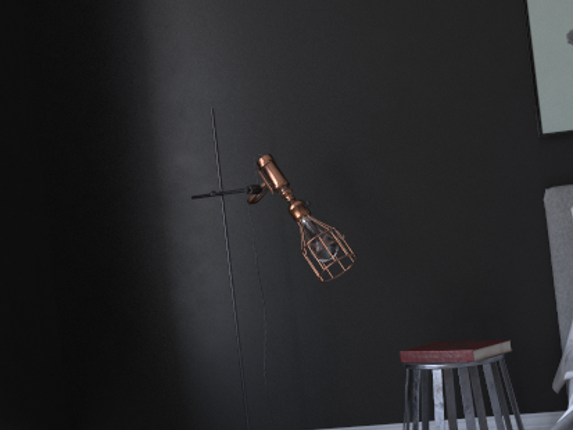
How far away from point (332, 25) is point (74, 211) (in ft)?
4.93

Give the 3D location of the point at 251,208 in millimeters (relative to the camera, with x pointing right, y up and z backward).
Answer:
(-160, 29, -5646)

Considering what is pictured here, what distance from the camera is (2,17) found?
5619mm

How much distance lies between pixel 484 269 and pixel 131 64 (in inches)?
74.4

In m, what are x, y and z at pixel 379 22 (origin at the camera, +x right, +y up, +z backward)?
(0.42, 0.86, -5.51)

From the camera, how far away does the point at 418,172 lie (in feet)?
18.0

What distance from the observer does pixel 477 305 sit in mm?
5437

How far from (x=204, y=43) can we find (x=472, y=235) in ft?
4.94

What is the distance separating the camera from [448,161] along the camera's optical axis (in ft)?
17.9

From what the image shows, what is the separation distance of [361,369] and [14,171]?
1809 mm

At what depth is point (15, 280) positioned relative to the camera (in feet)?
17.9

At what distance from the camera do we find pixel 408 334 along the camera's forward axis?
5502 millimetres

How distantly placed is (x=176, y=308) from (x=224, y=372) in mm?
369

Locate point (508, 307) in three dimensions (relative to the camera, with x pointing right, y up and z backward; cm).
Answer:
(97, -40, -541)

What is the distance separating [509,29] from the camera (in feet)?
17.7

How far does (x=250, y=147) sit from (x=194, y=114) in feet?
1.01

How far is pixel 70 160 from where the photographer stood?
19.1ft

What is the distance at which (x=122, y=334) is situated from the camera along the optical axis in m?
5.79
